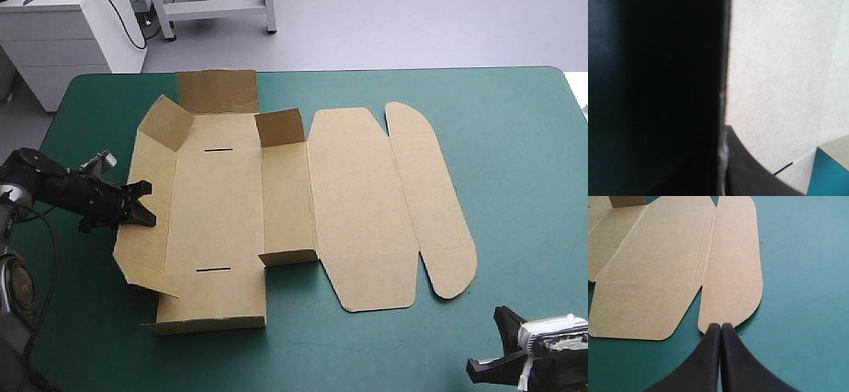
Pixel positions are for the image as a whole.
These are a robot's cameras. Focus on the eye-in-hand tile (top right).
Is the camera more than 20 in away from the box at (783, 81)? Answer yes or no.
no

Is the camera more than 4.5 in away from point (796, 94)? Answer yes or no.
yes

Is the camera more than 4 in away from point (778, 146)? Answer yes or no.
yes

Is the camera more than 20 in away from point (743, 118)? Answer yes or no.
no

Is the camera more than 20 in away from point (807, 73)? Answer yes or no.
no

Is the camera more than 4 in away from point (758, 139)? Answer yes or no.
yes

